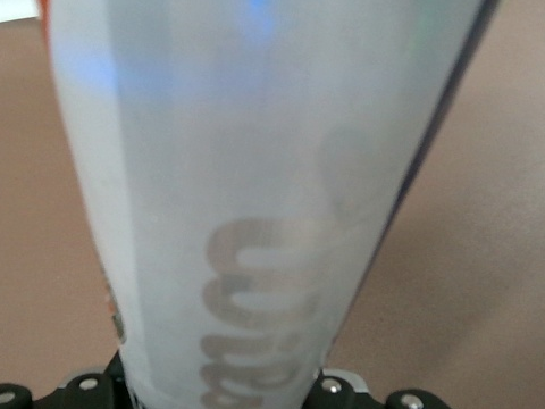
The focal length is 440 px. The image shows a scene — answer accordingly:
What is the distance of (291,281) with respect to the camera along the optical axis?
0.069 meters

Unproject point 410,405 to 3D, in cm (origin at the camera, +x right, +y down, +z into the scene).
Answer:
(3.4, 4.9, 10.9)

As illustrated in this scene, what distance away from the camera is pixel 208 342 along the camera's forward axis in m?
0.078

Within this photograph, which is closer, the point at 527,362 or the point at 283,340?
the point at 283,340

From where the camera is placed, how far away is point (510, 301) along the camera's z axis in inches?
11.16

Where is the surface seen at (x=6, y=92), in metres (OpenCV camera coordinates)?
(-0.208, -0.088, 0.330)

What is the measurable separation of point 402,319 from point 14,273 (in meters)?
0.215

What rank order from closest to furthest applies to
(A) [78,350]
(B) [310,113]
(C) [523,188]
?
(B) [310,113], (A) [78,350], (C) [523,188]

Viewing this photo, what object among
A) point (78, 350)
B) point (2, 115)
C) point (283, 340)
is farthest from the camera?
point (2, 115)

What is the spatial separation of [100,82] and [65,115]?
12mm

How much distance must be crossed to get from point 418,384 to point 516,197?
20.9 centimetres

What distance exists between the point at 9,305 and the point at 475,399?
24.0 centimetres

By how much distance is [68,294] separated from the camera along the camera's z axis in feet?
0.729

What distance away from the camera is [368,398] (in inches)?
4.83

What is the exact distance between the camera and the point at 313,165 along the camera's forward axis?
5.7cm

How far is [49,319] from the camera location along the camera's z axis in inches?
8.28

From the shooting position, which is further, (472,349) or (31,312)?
(472,349)

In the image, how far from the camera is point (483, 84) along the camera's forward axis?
516 millimetres

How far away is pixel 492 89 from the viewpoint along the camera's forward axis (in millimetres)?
510

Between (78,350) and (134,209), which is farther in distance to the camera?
(78,350)

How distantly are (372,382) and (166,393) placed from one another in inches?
6.18

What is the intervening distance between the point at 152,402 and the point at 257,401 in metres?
0.027

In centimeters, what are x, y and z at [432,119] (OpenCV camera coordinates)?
(2.2, -1.2, 6.3)
